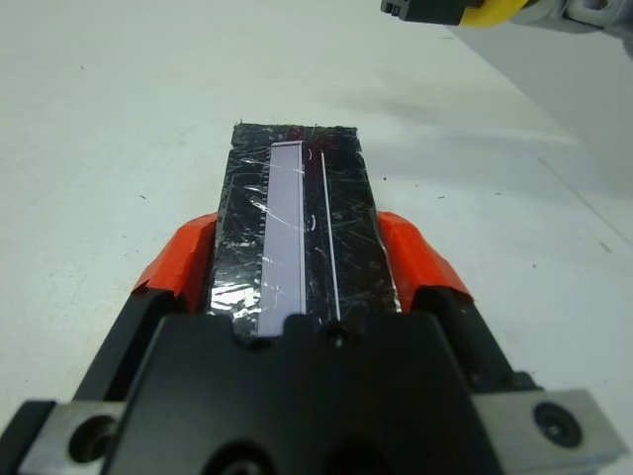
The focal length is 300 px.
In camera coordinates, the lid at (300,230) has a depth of 10.6cm.
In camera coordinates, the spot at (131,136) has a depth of 16.4cm.
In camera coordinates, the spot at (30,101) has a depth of 18.0cm.
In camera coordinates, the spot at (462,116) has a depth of 21.5cm.
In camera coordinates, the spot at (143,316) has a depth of 7.1cm.
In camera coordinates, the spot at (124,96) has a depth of 18.9cm.
